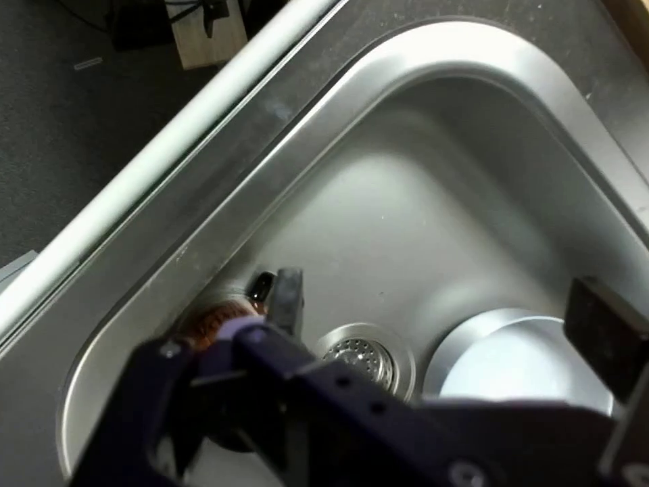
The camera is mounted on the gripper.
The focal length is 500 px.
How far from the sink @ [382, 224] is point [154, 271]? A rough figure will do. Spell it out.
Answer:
twenty-five centimetres
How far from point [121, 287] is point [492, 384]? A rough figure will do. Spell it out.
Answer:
forty-one centimetres
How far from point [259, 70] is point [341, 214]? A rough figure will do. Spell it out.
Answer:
twenty-one centimetres
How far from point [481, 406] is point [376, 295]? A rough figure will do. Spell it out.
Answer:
forty centimetres
